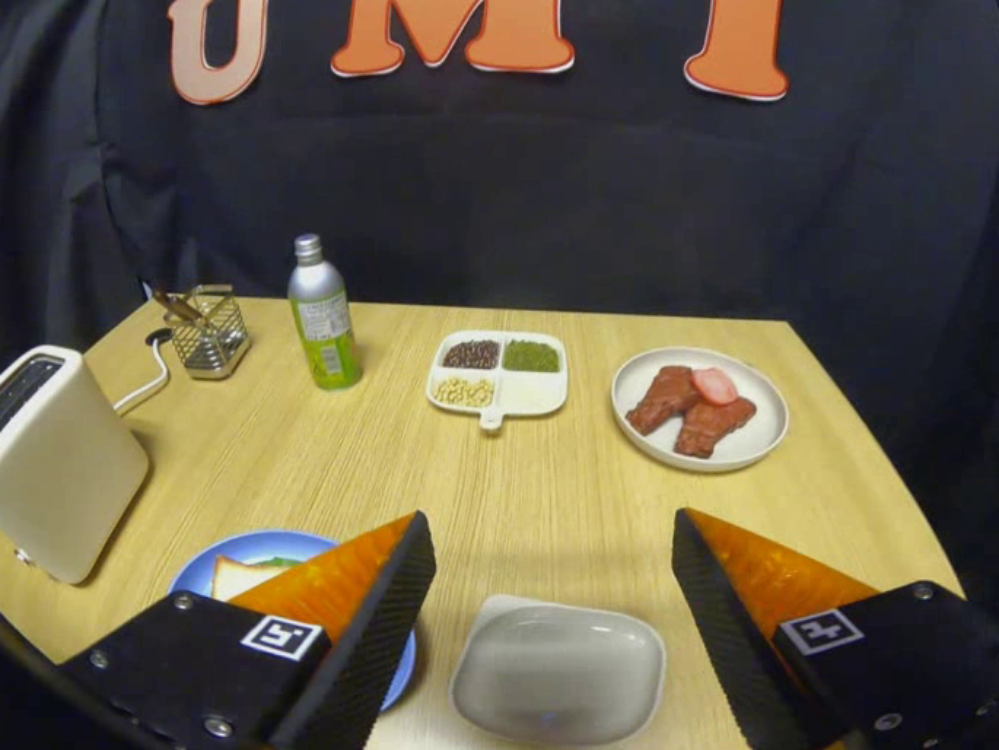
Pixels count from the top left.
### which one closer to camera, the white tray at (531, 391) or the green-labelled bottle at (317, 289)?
green-labelled bottle

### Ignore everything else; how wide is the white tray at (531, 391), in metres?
0.17

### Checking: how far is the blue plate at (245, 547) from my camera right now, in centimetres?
29

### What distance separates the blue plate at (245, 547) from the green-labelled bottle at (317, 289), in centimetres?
31

